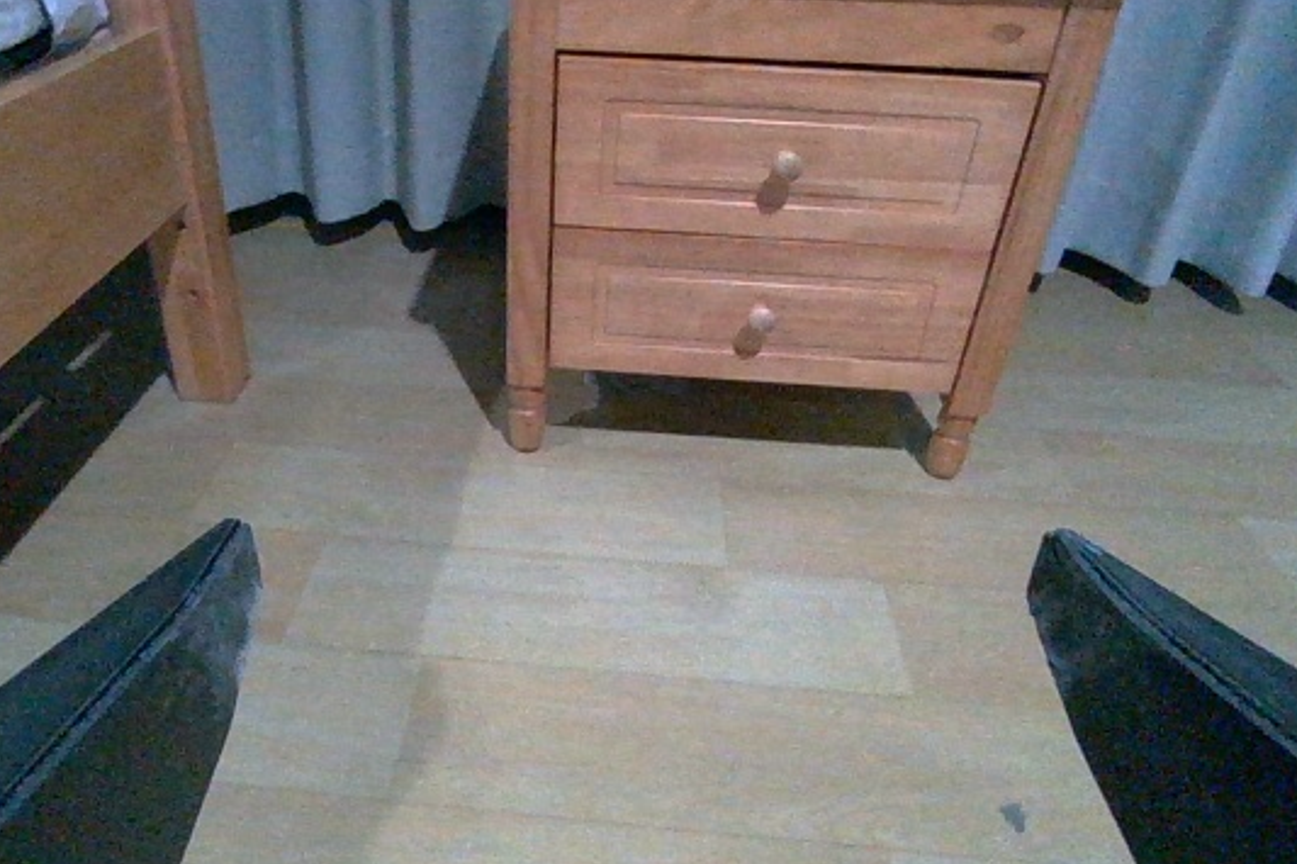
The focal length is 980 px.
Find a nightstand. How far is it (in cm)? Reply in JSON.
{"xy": [801, 103], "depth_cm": 74.7}
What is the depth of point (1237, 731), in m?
0.074
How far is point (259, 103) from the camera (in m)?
1.199
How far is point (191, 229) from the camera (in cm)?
87.3
